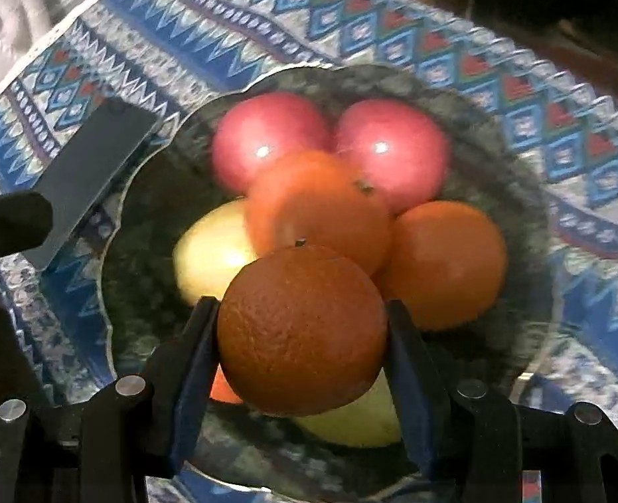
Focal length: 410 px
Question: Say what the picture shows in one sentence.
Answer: A gripper is holding an orange fruit over a bowl of mixed fruit on a patterned cloth.

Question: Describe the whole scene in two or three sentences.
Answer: A black gripper holds an orange fruit above a dark, scalloped-edged bowl containing more orange, pinkish-red and yellow fruit. The bowl rests on a cloth with blue, white and red geometric patterns. A flat, dark grey object lies on the cloth to the left of the bowl.

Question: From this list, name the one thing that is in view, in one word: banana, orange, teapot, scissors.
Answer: Orange

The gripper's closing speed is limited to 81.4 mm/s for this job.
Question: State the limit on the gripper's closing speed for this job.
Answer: 81.4 mm/s

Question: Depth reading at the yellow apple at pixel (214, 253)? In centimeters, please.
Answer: 19.5 cm

